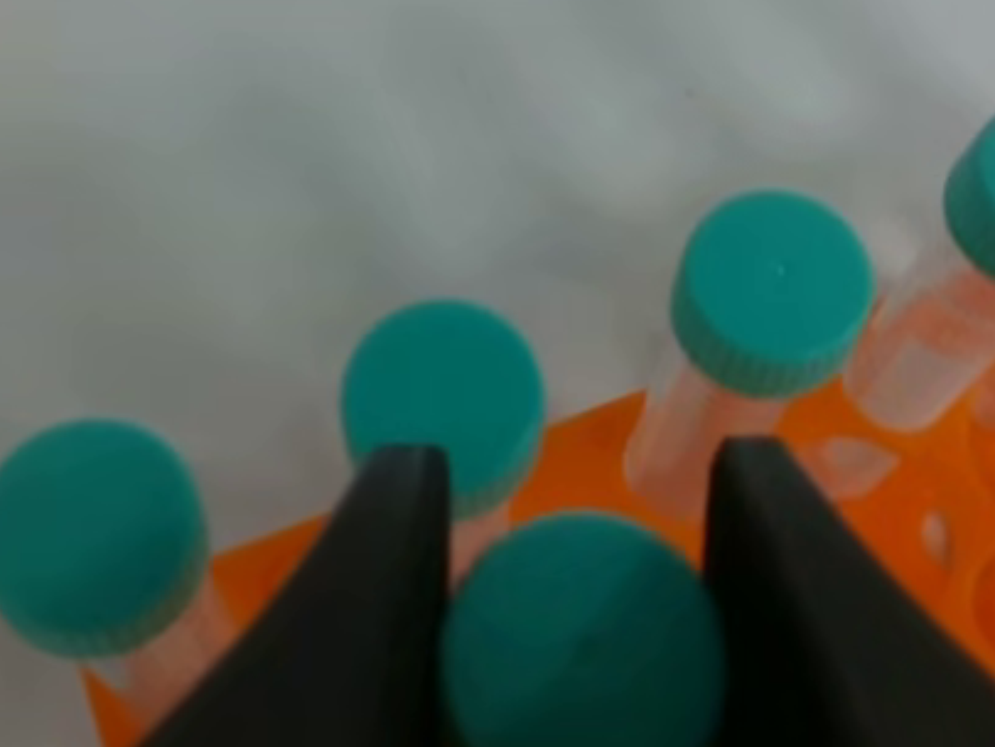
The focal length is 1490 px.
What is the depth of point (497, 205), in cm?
32.6
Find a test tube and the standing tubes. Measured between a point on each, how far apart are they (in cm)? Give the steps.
Test tube: pixel (578, 652), depth ≈ 10.1 cm
Standing tubes: pixel (772, 301), depth ≈ 17.8 cm
Gap in the image plane ≈ 3.1 cm
Depth gap = 17.8 - 10.1 = 7.7 cm
Straight-line distance = √(gap in the image plane² + depth gap²) = √(3.1² + 7.7²) = 8.3 cm
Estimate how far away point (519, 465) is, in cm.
17.1
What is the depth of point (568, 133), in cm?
33.7
